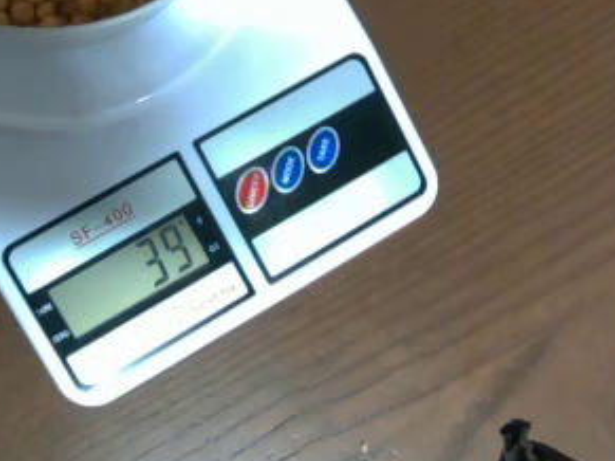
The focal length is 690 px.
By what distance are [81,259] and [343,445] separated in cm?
11.7

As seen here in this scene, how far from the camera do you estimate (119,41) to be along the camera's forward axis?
203 mm

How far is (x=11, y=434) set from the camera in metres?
0.223

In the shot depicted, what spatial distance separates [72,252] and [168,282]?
0.033 m

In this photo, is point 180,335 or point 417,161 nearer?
point 180,335

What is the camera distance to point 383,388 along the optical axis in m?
0.262

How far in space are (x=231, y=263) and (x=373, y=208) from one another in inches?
2.13

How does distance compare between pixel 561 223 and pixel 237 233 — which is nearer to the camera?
pixel 237 233

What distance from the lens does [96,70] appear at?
0.203 metres

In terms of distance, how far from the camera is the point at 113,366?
22.0cm

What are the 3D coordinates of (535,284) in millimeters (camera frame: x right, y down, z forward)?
(84, 21, 282)

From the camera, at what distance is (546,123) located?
289 mm

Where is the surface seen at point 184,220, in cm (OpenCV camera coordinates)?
(-4.2, -0.3, 22.8)

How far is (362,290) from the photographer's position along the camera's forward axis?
0.861ft

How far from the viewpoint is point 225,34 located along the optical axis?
9.02 inches

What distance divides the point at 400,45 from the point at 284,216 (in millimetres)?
86

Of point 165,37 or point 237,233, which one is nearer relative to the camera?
point 165,37

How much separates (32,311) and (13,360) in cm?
2.8

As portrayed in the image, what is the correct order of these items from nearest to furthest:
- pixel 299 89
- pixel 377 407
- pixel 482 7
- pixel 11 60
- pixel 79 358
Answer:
1. pixel 11 60
2. pixel 79 358
3. pixel 299 89
4. pixel 377 407
5. pixel 482 7

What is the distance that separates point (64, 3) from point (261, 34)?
0.069 m

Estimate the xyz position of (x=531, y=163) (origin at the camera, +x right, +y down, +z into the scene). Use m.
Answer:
(0.084, -0.026, 0.286)

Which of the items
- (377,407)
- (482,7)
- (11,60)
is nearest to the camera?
(11,60)

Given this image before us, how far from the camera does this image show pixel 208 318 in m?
0.231
